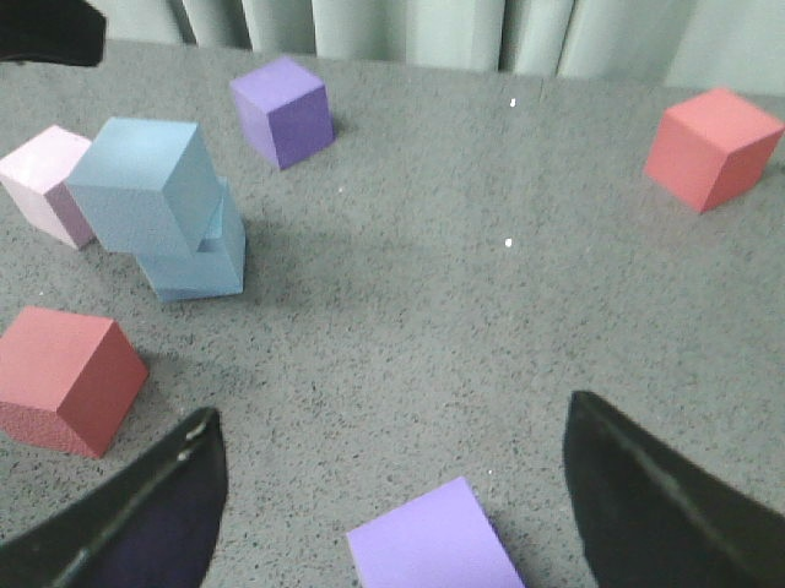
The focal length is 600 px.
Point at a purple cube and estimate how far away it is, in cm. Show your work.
Position in the image: (279, 98)
Edges: (264, 67), (306, 156)
Apparent size = sqrt((306 - 264)^2 + (156 - 67)^2) = 98 px
Real size ≈ 8.3 cm
Depth = focal length * real size / apparent size = 600 * 8.3 / 98 = 50.8 cm
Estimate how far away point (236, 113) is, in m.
0.589
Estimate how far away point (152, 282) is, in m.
0.424
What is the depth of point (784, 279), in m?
0.432
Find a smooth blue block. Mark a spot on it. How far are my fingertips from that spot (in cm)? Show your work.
Where the fingertips would meet: pixel (404, 445), depth ≈ 11.7 cm
Smooth blue block: pixel (145, 189), depth ≈ 34.0 cm
Ahead = object depth - fingertip depth = 34.0 - 11.7 = 22.3 cm
Right of the fingertips ≈ -13.9 cm
Down from the fingertips ≈ -8.3 cm
Total distance = sqrt(ahead^2 + right^2 + down^2) = sqrt(22.3^2 + (-13.9)^2 + (-8.3)^2) = 27.6 cm
